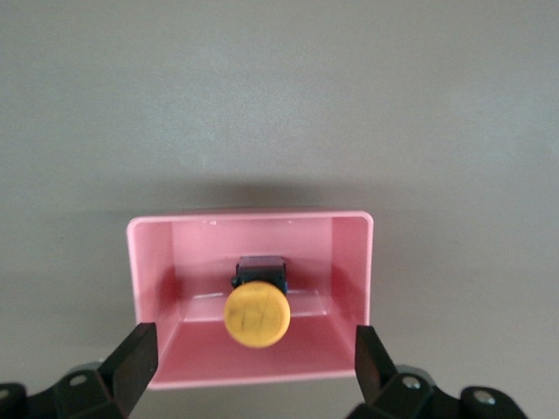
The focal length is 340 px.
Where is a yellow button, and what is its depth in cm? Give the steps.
Pixel: (257, 313)
Edges: (224, 314), (289, 314)
Size in pixels = 289 - 224 = 65 px
Actual size ~ 3.8 cm
Depth = focal length * actual size / size in pixels = 340 * 3.8 / 65 = 19.9 cm
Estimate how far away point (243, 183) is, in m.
0.262
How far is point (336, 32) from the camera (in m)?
0.252
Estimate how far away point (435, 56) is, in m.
0.262
